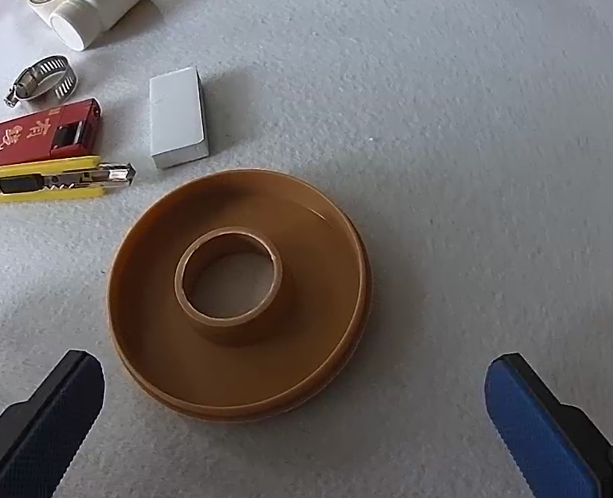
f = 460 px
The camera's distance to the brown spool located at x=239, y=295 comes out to one hundred fifty-one millimetres.
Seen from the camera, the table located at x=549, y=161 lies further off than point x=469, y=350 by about thirty-one millimetres.
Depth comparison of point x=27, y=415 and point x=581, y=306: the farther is point x=581, y=306.
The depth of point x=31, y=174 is one hundred seventy millimetres.
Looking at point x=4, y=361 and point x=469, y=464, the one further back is point x=4, y=361.
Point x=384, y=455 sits one hundred twenty-three millimetres from the camera.
